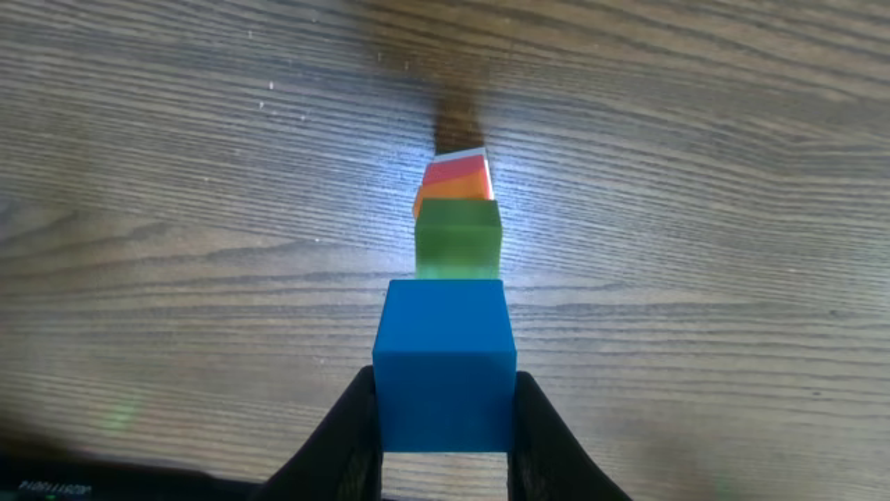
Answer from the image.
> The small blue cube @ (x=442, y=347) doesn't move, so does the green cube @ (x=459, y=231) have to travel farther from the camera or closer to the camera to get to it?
closer
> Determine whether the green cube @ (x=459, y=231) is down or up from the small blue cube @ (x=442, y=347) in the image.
up
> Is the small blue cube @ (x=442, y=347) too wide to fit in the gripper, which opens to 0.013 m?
yep
